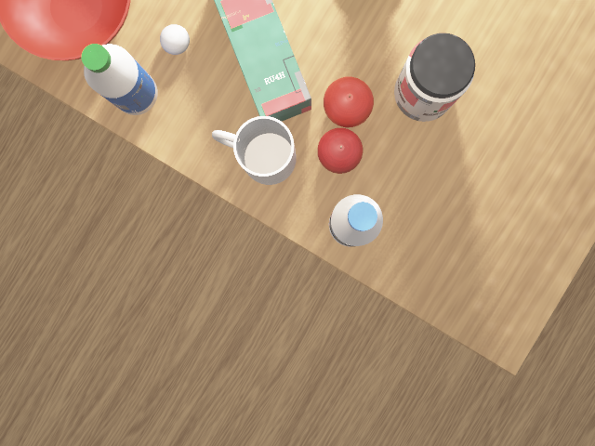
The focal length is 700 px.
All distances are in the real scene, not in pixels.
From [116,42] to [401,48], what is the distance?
392 mm

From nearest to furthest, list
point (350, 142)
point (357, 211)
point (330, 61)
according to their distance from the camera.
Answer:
point (357, 211), point (350, 142), point (330, 61)

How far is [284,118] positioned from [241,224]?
30.60 inches

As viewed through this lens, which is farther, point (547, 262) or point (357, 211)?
point (547, 262)

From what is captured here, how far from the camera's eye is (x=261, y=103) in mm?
890

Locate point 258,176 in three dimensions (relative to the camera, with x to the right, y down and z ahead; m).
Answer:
(-0.047, -0.057, 0.848)

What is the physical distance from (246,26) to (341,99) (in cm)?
15.3

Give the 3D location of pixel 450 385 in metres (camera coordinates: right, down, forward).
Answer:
(0.365, 0.388, 1.675)

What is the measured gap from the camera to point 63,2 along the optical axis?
0.970 metres

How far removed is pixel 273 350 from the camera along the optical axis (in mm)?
1688

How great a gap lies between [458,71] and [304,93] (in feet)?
0.639

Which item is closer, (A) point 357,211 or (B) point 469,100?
(A) point 357,211

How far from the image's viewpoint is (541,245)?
94.6cm

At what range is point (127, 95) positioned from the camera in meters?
0.863

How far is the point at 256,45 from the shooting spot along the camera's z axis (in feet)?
2.929

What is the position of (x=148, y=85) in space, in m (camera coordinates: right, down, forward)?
(-0.194, -0.179, 0.911)

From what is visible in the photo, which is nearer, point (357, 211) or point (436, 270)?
point (357, 211)

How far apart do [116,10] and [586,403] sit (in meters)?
1.375

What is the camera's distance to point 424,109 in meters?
0.876

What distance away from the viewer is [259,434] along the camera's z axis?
5.514 ft

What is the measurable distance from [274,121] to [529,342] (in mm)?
451

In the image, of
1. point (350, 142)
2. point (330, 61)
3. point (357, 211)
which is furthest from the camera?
point (330, 61)

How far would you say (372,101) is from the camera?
3.000ft
